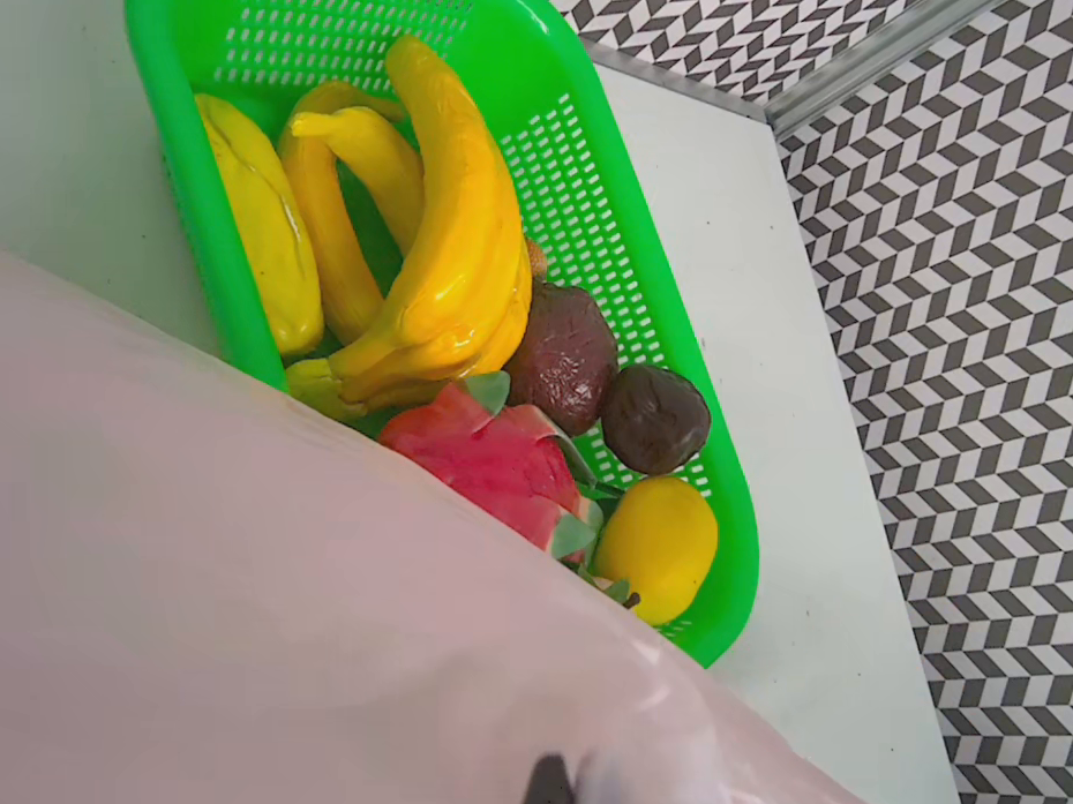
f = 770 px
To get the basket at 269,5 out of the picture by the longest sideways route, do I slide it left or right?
right

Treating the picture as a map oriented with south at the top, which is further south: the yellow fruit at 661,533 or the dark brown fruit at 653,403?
the dark brown fruit

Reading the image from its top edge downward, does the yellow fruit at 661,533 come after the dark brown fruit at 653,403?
yes

